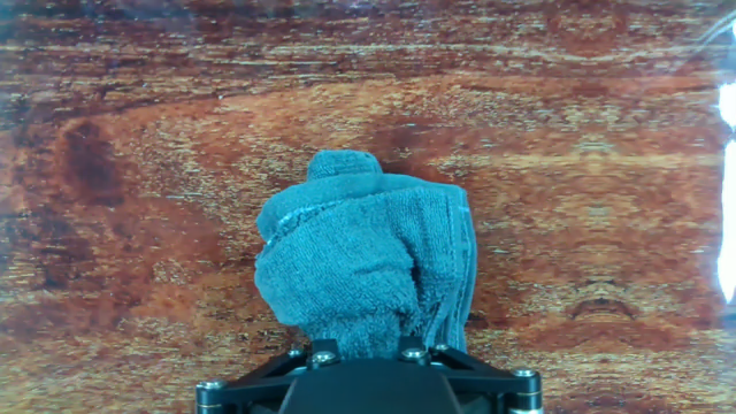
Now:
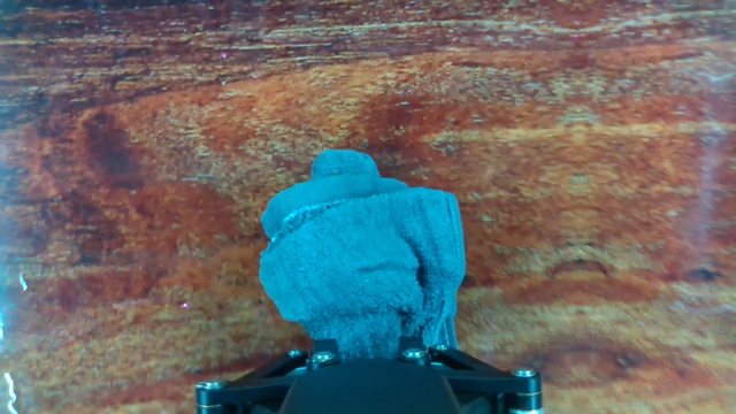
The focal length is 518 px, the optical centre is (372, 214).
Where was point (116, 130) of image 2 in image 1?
[100, 142]
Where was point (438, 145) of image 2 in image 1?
[446, 169]
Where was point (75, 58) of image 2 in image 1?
[64, 66]
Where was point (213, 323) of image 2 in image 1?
[188, 362]
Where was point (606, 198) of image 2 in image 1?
[627, 232]
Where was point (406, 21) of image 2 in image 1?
[414, 43]
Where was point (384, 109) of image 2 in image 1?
[389, 130]
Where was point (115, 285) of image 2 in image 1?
[80, 314]
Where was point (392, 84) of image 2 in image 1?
[398, 105]
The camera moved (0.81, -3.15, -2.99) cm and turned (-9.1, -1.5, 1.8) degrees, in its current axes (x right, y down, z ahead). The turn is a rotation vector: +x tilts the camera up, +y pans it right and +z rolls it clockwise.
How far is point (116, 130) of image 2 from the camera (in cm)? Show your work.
Same point in image 1: (100, 142)
Lens distortion: small
Corrected for the turn = (100, 142) rotated by (9.1, 1.5, -1.8) degrees = (105, 66)
Disparity in y = 66 - 130 = -64 px
Pixels from centre = 66 - 214 = -148 px
Depth = (focal length · move down - pixels from centre · move ahead) / disparity = (518 · (-3.15) - (-148) · (-2.99)) / (-64) = (-1631.7 - 442.52) / (-64) = -2074.22 / (-64) = 32.4 cm
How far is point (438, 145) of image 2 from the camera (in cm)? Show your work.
Same point in image 1: (446, 169)
Lens distortion: small
Corrected for the turn = (446, 169) rotated by (9.1, 1.5, -1.8) degrees = (459, 81)
Disparity in y = 81 - 145 = -64 px
Pixels from centre = 81 - 214 = -133 px
Depth = (focal length · move down - pixels from centre · move ahead) / disparity = (518 · (-3.15) - (-133) · (-2.99)) / (-64) = (-1631.7 - 397.67) / (-64) = -2029.37 / (-64) = 31.7 cm
